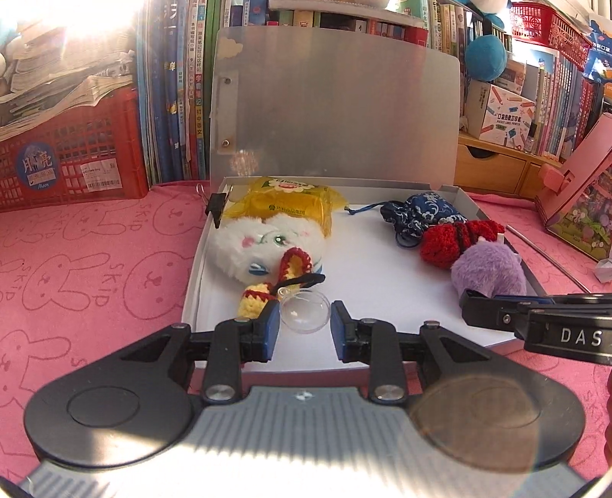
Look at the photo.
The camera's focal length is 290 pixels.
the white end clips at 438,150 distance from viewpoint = Not in view
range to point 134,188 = 31.7 cm
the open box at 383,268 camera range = 25.4 cm
